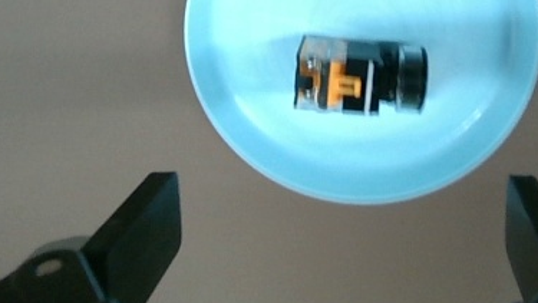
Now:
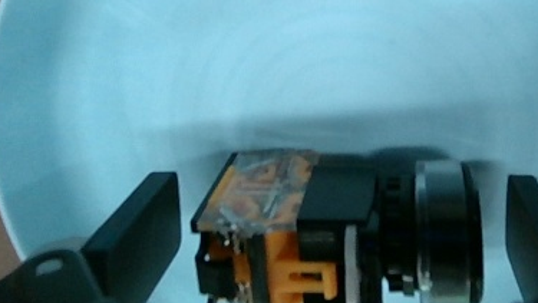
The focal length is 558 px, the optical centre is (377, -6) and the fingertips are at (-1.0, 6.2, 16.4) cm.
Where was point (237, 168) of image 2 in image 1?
[309, 41]
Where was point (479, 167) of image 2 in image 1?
[428, 54]
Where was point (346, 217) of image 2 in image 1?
[369, 58]
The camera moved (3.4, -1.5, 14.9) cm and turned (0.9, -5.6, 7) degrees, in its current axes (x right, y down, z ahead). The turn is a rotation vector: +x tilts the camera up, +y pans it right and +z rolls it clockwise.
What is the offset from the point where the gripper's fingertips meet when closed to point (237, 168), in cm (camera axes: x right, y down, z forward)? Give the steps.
Same point in image 1: (309, 41)
Lens distortion: small
With the camera's turn undone = (309, 41) rotated by (-0.9, 5.6, -7) degrees = (370, 54)
Shift in x = 370 - 237 = 133 px
Pixels from centre = 370 - 377 = -7 px
Depth = (focal length × move right - pixels from centre × move ahead) / shift = (558 × 3.4 - (-7) × 14.9) / 133 = (1897.2 - (-104.3)) / 133 = 2001.5 / 133 = 15.0 cm
Right of the camera = (x - centre x) × depth / focal length = (237 - 377) × 15.0 / 558 = -3.8 cm
Down from the camera = (y - centre y) × depth / focal length = (168 - (-6)) × 15.0 / 558 = 4.7 cm
Offset = (right, down, depth) - fingertips = (-3.8, 4.7, 15.0) - (-1.0, 6.2, 16.4) = (-2.8, -1.5, -1.4) cm
Between the fingers? maybe
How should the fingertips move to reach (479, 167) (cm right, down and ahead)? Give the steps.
Same point in image 1: (428, 54)
Lens distortion: small
With the camera's turn undone = (428, 54) rotated by (-0.9, 5.6, -7) degrees = (491, 54)
Shift in y = 54 - 167 = -113 px
Pixels from centre = 54 - (-6) = 60 px
Depth = (focal length × move down - pixels from centre × move ahead) / shift = (558 × (-1.5) - 60 × 14.9) / (-113) = (-837 - 894) / (-113) = -1731 / (-113) = 15.3 cm
Right of the camera = (x - centre x) × depth / focal length = (479 - 377) × 15.3 / 558 = 2.8 cm
Down from the camera = (y - centre y) × depth / focal length = (167 - (-6)) × 15.3 / 558 = 4.7 cm
Offset = (right, down, depth) - fingertips = (2.8, 4.7, 15.3) - (-1.0, 6.2, 16.4) = (3.8, -1.5, -1.1) cm
Between the fingers? maybe
